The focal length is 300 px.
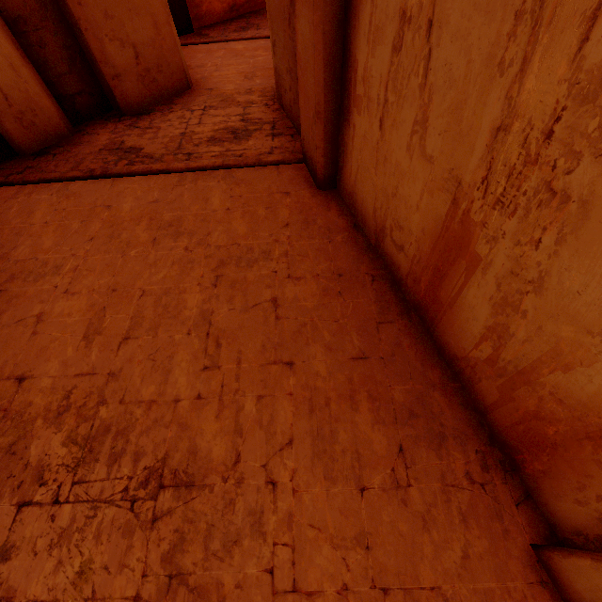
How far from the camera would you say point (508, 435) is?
8.15 feet

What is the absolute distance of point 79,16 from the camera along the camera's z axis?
17.9 ft

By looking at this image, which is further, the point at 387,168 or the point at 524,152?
the point at 387,168

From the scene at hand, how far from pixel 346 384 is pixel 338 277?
137 centimetres

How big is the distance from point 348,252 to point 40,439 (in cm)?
388

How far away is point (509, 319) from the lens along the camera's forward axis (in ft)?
6.98

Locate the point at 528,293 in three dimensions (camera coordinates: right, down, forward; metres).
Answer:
(1.45, -0.05, 1.92)

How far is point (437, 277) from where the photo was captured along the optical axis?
2822 mm

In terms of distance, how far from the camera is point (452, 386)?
2943 millimetres

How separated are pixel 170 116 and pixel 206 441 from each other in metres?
6.94

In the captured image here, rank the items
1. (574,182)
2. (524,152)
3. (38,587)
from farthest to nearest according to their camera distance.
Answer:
(38,587) > (524,152) > (574,182)

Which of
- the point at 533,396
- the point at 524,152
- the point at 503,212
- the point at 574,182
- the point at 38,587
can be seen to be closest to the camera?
the point at 574,182

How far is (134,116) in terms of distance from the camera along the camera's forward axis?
6773 mm

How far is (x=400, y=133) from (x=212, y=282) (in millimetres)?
2677

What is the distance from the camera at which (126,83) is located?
6.41 metres

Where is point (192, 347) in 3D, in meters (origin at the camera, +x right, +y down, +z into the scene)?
(-1.21, 0.52, 3.36)

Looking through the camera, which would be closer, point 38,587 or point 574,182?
point 574,182

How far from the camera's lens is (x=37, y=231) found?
4.67 metres

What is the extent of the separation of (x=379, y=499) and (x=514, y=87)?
295cm

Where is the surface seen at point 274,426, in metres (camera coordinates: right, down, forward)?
(-0.25, 1.18, 2.83)

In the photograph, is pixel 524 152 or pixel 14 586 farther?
pixel 14 586

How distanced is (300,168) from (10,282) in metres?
4.57

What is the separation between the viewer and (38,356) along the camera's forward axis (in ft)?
11.2
